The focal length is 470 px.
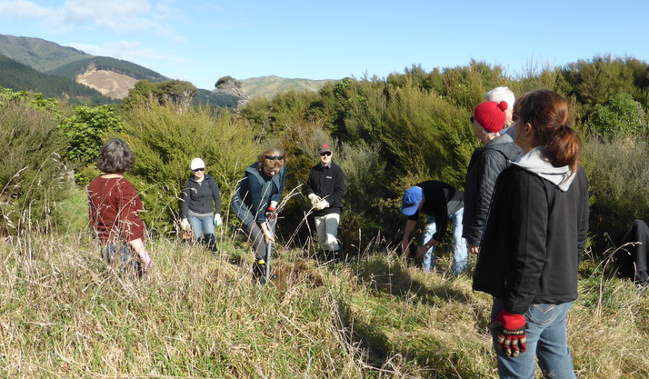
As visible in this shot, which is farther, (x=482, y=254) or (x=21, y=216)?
(x=21, y=216)

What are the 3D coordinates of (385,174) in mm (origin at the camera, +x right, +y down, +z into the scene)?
(1100, -277, 8382)

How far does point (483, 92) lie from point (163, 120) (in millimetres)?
5302

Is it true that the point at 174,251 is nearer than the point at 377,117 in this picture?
Yes

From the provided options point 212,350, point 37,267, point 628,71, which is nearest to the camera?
point 212,350

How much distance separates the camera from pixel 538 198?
1704 mm

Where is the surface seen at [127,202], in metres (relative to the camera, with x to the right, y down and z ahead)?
(-1.40, 0.09, 3.32)

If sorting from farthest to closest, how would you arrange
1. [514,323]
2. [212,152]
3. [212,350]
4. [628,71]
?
[628,71], [212,152], [212,350], [514,323]

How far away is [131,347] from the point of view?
2500 millimetres

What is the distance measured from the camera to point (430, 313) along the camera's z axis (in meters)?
3.59

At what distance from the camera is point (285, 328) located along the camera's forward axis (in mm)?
2736

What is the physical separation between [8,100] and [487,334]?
10.7m

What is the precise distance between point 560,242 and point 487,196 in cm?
133

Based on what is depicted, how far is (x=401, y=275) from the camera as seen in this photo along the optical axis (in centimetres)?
477

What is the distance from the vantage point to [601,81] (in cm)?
1146

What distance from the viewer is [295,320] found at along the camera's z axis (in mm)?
2961

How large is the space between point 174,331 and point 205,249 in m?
1.45

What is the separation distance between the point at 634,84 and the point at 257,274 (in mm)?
11435

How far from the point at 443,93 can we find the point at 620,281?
906cm

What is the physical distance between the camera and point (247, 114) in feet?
60.2

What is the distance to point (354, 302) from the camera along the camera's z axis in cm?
376

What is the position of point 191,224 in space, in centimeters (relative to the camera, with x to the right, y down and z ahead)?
(-182, 48, 640)

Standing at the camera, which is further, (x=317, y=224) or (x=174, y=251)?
(x=317, y=224)
